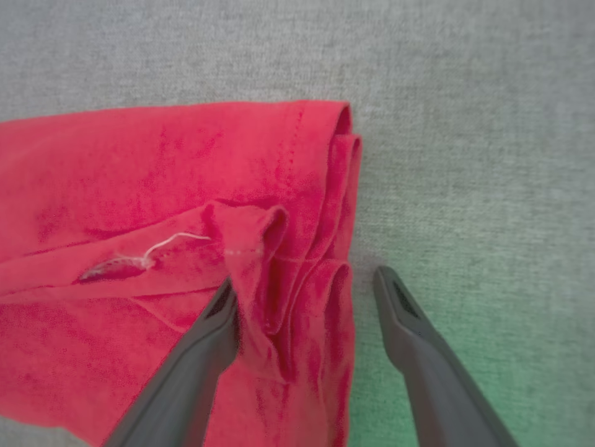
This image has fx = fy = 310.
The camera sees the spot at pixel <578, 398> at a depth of 3.3 inches.
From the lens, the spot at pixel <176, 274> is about 4.0 inches away.
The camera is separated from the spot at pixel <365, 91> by 4.2 inches.
